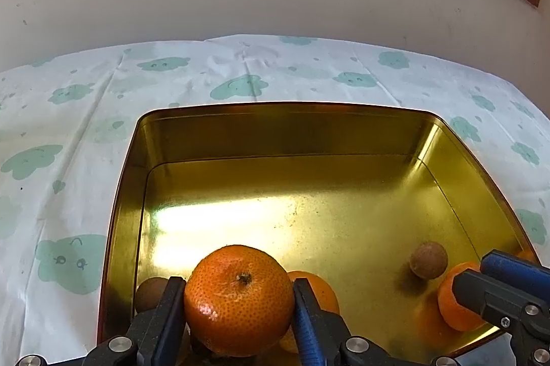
How wide is the mandarin near (239, 296), so I know how far to open the claw? Roughly is fine.
Answer:
0.04 m.
